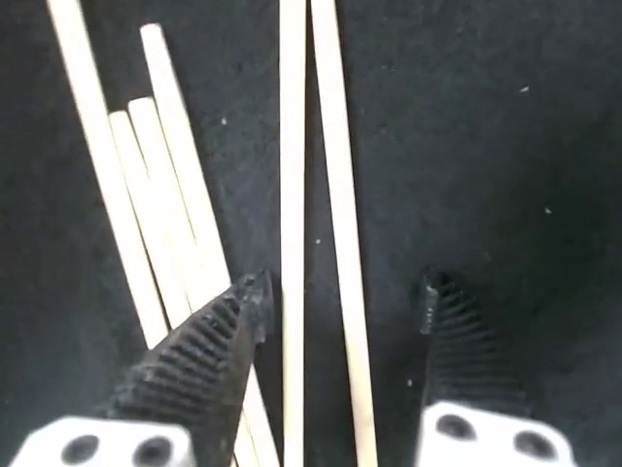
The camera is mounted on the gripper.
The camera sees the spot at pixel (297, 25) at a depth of 0.103m.
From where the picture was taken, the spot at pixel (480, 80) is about 0.107m away.
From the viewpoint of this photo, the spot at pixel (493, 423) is 0.073m away.
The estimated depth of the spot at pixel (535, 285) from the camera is 0.121m.
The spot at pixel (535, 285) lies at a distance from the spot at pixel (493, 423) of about 0.060m.
